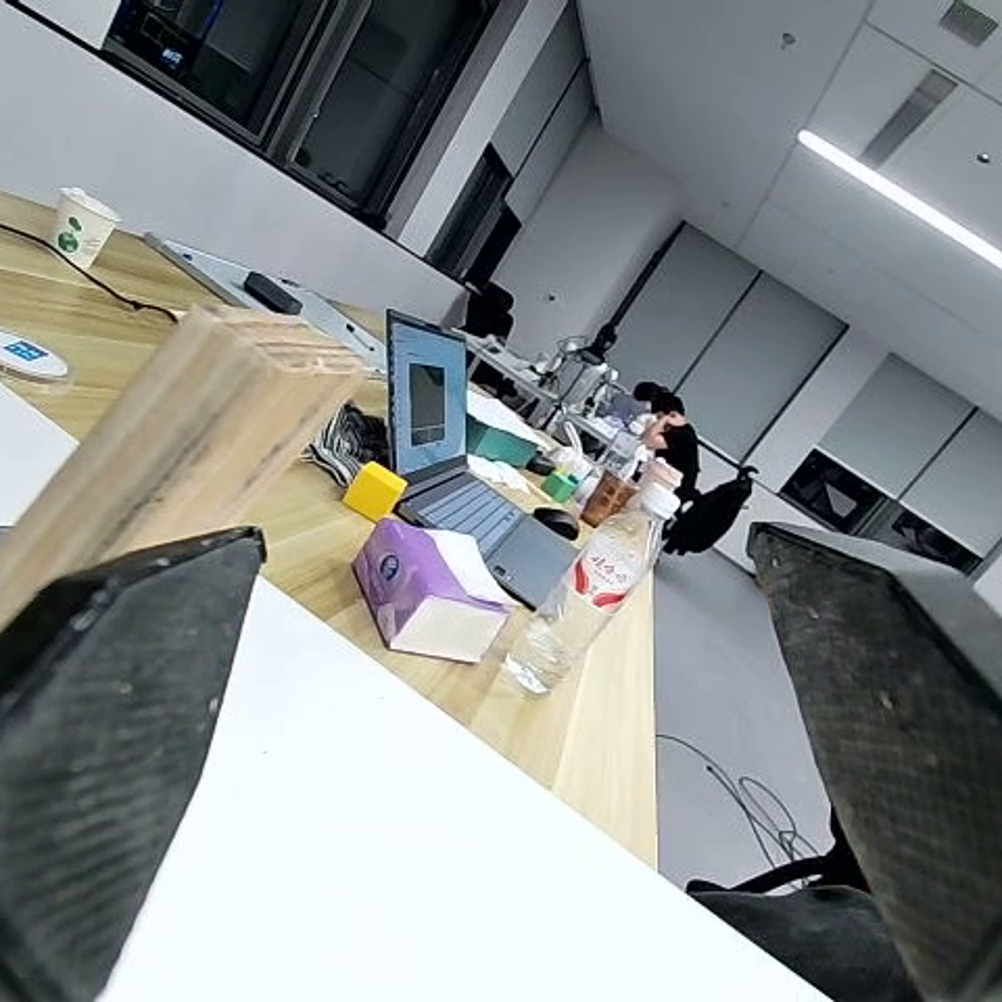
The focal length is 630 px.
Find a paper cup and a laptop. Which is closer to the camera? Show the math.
Paper cup: at (82, 224), depth ≈ 86.6 cm
Laptop: at (431, 437), depth ≈ 98.7 cm
Depths: 86.6 < 98.7
Closer to the camera: paper cup
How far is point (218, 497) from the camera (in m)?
0.12
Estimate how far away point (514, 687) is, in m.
0.60
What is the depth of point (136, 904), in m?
0.07
